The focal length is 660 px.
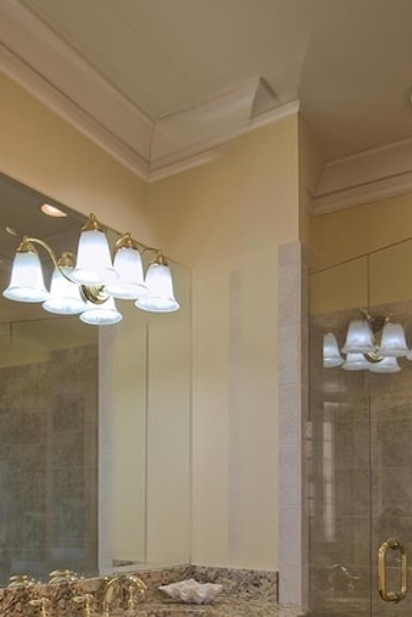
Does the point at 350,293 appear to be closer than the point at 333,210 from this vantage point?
Yes

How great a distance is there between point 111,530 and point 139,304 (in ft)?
2.78

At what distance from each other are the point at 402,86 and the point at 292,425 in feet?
4.15

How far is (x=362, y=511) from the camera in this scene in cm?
243

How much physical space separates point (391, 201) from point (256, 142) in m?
0.73

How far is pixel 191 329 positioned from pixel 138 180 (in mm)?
658

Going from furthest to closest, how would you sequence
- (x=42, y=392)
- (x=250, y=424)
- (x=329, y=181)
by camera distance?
1. (x=329, y=181)
2. (x=250, y=424)
3. (x=42, y=392)

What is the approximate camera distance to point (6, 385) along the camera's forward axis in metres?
1.91

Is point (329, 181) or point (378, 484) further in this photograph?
point (329, 181)

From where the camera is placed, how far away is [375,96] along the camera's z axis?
2.67 metres

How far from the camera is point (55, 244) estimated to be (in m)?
2.21

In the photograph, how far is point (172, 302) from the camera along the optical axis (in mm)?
2571

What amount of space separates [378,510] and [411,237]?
3.61ft

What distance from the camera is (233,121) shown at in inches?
106

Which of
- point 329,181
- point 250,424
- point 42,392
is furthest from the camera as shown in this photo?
point 329,181

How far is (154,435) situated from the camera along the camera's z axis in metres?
2.55

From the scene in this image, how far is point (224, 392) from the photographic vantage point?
253 cm

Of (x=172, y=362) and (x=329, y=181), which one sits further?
(x=329, y=181)

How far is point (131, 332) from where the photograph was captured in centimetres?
252

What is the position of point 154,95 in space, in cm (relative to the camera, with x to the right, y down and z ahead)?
(-20, -75, 259)

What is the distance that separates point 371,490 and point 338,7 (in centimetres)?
159

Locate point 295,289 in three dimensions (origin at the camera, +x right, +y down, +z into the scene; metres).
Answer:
(0.31, -0.05, 2.47)

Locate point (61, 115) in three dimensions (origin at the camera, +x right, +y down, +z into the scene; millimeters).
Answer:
(-511, -645, 2396)
